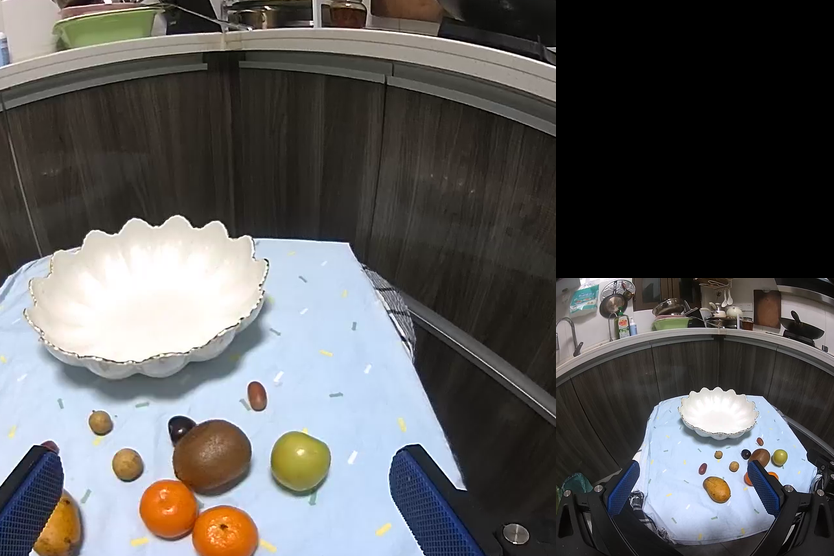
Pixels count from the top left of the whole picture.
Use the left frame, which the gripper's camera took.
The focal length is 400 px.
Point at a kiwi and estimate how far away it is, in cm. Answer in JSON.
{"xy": [211, 456], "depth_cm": 28.9}
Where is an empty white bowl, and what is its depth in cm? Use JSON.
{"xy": [149, 300], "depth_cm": 50.9}
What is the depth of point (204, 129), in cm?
74.4
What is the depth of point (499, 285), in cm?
42.4
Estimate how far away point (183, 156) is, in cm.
75.4
